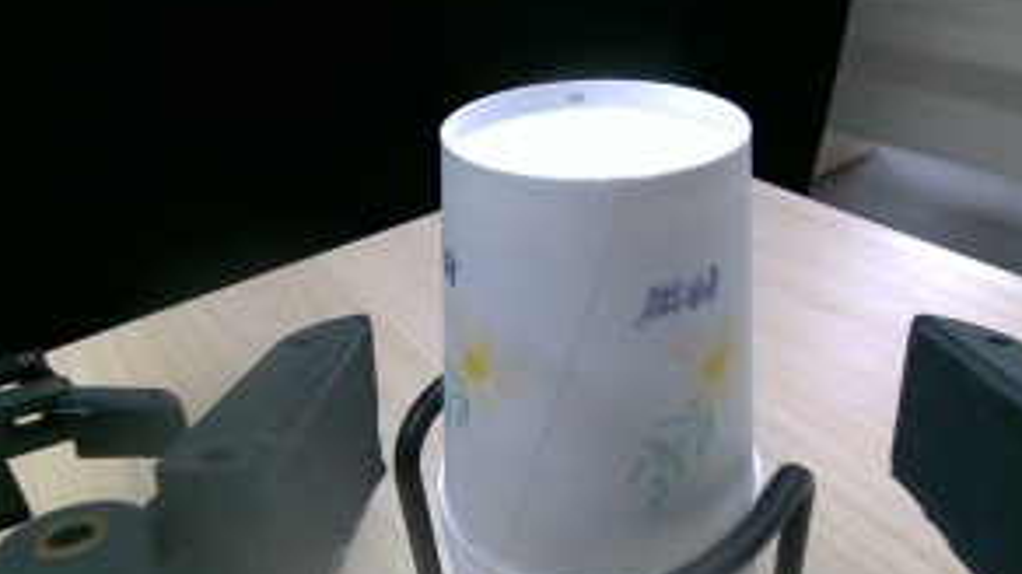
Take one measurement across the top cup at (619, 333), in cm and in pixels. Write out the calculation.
Real span: about 5.5 cm
Opposite edges: (447, 336), (752, 332)
Apparent span = sqrt((752 - 447)^2 + (336 - 332)^2) = 305 px
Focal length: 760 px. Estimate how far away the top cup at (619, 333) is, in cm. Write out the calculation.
Depth = focal length * real span / apparent span = 760 * 5.5 / 305 = 13.7 cm
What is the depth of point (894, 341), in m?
0.398
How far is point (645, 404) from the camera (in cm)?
12.7
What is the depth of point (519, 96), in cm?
14.7
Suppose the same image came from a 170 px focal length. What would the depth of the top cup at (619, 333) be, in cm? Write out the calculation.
Depth = focal length * real span / apparent span = 170 * 5.5 / 305 = 3.1 cm
